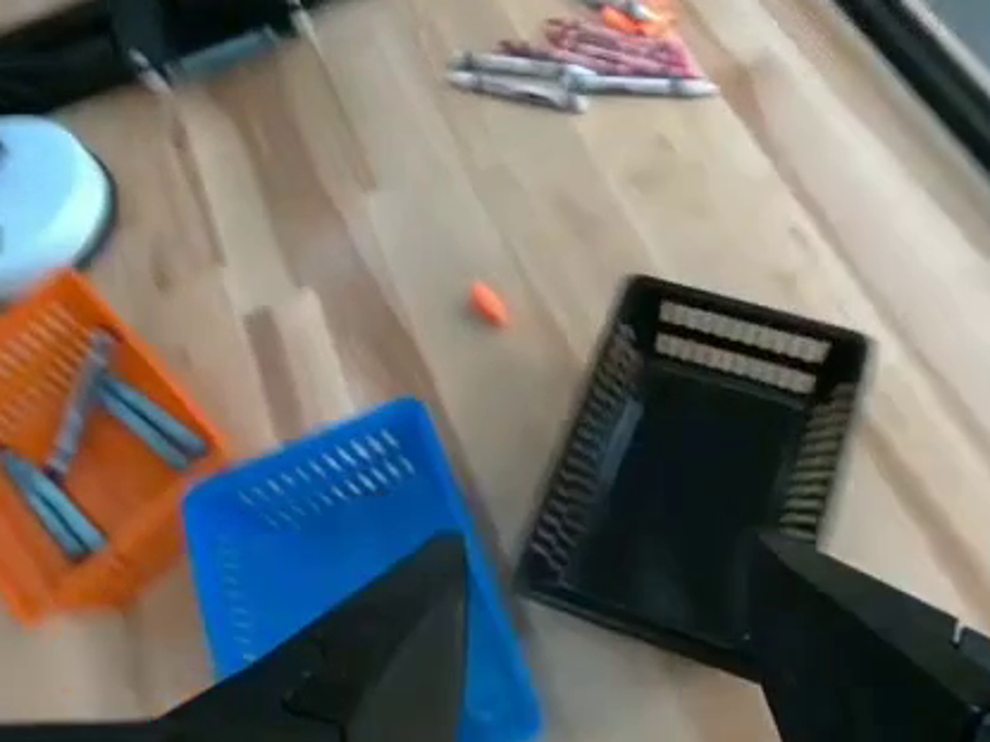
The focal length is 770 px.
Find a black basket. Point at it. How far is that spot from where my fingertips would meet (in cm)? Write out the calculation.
Where the fingertips would meet: pixel (619, 560), depth ≈ 10.9 cm
Black basket: pixel (707, 433), depth ≈ 38.0 cm
Forward = object depth − fingertip depth = 38.0 − 10.9 = 27.1 cm
Right of the fingertips ≈ 7.0 cm
Down from the fingertips ≈ -1.6 cm
Straight-line distance = √(forward² + right² + down²) = √(27.1² + 7.0² + (-1.6)²) = 28.0 cm
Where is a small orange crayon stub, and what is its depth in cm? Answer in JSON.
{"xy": [490, 306], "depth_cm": 41.5}
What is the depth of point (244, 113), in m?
0.501
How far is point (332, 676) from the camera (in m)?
0.063
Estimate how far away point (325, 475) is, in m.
0.362
